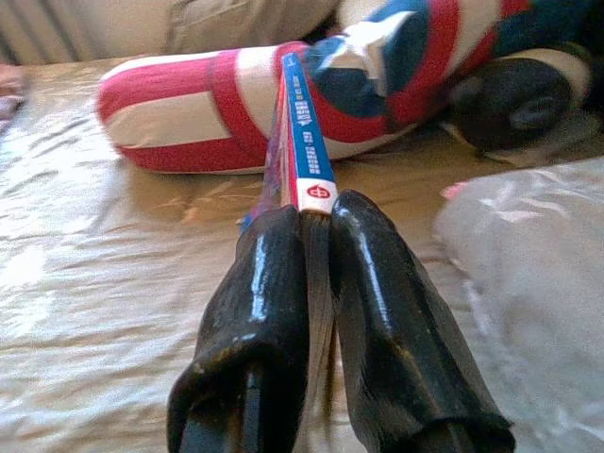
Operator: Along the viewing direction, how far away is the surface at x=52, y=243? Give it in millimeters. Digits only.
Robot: 630
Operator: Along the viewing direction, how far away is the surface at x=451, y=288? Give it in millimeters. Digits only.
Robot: 494
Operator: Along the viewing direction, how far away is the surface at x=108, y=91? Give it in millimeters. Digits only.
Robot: 658
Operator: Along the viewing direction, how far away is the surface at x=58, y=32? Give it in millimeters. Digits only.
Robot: 1248
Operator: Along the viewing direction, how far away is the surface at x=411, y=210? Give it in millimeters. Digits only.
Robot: 605
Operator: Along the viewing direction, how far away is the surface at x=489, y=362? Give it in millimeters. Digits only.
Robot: 413
